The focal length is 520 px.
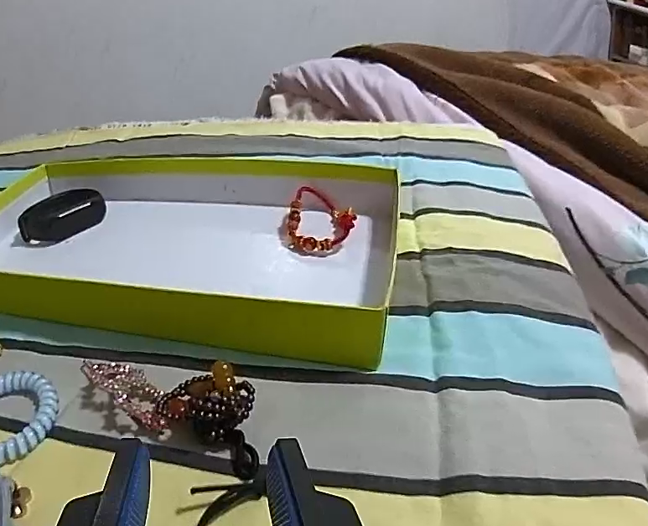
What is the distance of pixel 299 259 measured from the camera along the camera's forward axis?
294mm

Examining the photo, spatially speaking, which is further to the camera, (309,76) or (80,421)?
(309,76)

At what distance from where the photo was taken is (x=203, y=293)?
0.215 m

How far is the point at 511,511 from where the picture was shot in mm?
163

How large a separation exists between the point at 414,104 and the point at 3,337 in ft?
1.777

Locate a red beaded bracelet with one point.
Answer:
(316,228)

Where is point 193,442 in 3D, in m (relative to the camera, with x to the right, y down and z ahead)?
(-0.050, 0.070, 0.188)

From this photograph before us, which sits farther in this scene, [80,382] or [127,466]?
[80,382]

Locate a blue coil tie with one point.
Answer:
[1, 415]

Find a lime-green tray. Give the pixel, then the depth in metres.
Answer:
(158, 306), 0.224 metres

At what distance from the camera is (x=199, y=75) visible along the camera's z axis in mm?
1336

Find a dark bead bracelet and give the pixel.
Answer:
(211, 404)

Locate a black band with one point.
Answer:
(61,217)

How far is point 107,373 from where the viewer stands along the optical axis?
0.708ft

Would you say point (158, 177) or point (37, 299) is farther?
point (158, 177)

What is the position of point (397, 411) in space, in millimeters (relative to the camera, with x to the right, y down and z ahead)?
(32, 59, 204)

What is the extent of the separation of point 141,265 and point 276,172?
112mm

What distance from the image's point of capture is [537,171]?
49.7 centimetres

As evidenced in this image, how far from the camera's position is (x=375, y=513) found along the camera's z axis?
0.539 ft

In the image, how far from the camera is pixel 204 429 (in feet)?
0.612

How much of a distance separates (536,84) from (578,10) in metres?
1.585

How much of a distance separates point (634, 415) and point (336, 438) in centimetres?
30.2
